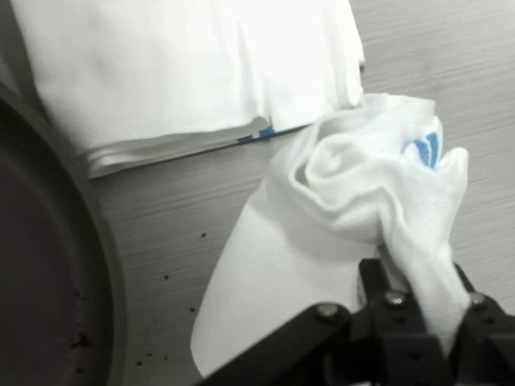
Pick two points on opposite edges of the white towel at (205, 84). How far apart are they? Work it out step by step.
Physical size: about 18.9 cm
Edge pixels: (36, 84), (360, 84)
Size in the image = 360 - 36 = 324 px
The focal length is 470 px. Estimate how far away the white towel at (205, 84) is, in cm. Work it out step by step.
Distance = focal length * physical size / size in the image = 470 * 18.9 / 324 = 27.4 cm
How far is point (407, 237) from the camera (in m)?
0.14
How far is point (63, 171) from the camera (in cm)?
24.5
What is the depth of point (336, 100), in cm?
29.9
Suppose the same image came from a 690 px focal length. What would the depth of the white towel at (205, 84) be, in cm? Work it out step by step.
Distance = focal length * physical size / size in the image = 690 * 18.9 / 324 = 40.2 cm
